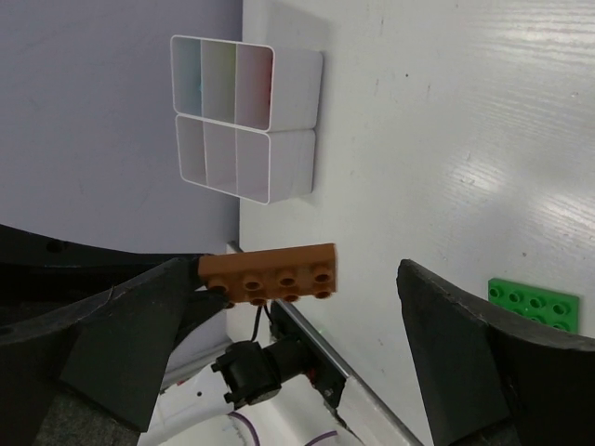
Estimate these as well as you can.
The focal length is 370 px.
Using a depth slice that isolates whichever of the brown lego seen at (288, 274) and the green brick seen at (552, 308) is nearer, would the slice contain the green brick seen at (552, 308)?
no
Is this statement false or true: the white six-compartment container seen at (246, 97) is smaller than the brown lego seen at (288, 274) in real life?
false
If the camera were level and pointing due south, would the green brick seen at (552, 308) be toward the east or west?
west
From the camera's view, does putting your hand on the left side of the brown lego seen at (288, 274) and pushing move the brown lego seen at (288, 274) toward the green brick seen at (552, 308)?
yes
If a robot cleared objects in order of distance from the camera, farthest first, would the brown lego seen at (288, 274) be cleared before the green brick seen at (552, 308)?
no
